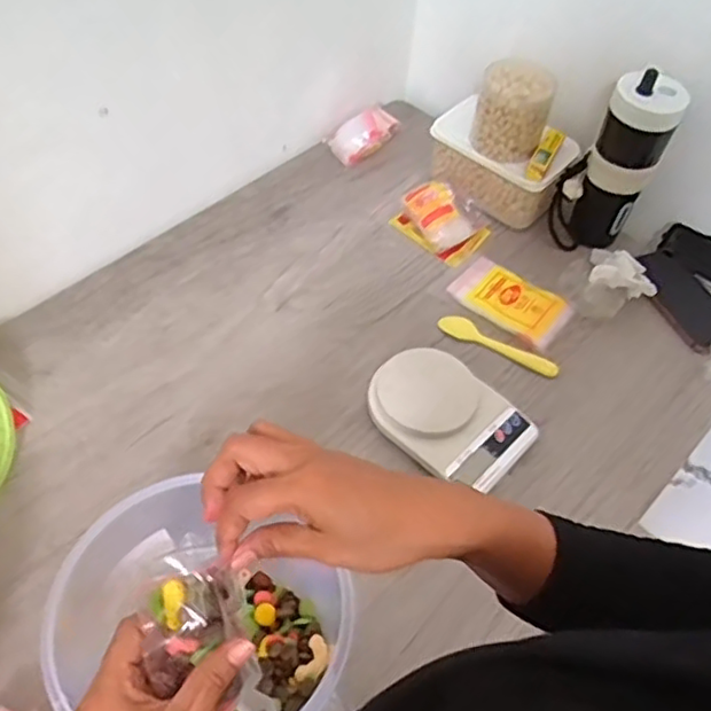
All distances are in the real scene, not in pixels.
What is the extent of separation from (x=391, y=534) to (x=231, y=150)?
0.770 metres

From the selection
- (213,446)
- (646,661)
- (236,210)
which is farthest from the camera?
(236,210)

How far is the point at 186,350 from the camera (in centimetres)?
86.5

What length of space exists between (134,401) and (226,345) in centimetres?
12.8

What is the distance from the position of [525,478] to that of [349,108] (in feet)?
2.084

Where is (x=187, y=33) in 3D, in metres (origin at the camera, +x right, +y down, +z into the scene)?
(-0.204, -0.391, 0.868)

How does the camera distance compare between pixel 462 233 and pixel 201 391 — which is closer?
pixel 201 391

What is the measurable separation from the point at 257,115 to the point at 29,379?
0.472 m

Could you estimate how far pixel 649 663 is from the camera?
26.4 cm

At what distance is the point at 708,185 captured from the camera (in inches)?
37.08

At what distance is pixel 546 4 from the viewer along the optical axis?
986 mm

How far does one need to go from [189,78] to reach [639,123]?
0.564 metres

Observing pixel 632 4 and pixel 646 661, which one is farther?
pixel 632 4

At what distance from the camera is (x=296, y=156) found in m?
1.099

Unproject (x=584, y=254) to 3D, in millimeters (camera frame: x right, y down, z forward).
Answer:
(321, -142, 1001)

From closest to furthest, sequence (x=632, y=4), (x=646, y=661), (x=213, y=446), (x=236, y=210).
(x=646, y=661), (x=213, y=446), (x=632, y=4), (x=236, y=210)

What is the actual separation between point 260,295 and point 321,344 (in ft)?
0.352

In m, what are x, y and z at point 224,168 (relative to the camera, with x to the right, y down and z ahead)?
(-0.189, -0.270, 1.030)

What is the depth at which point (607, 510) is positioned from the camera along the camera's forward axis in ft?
2.675

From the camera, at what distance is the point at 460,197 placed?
1025 millimetres

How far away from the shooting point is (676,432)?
0.867 m

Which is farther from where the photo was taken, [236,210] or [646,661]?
[236,210]

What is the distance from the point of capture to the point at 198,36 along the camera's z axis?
2.880 feet
